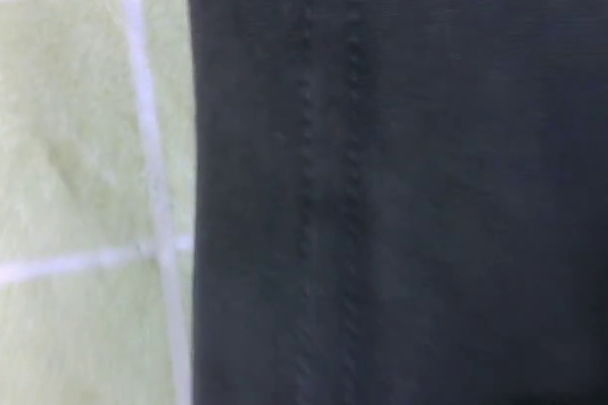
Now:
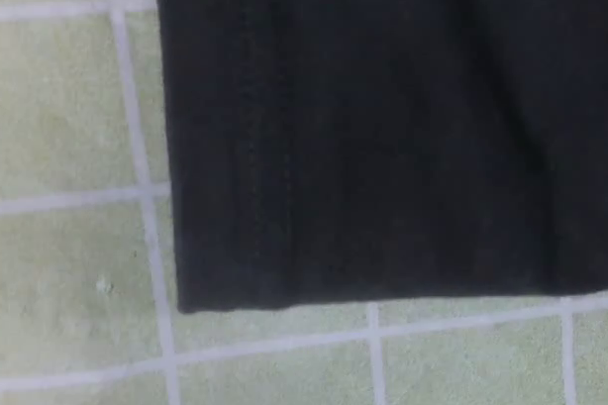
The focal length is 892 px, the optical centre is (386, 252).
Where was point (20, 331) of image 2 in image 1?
out of view
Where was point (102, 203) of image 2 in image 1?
out of view
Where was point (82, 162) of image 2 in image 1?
out of view
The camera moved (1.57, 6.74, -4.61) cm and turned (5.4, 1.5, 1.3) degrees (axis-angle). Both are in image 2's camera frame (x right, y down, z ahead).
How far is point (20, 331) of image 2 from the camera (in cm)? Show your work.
In image 1: out of view, so can't triangulate
Depth ≈ 19.9 cm
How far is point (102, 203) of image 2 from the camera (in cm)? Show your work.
In image 1: out of view, so can't triangulate
Depth ≈ 19.5 cm
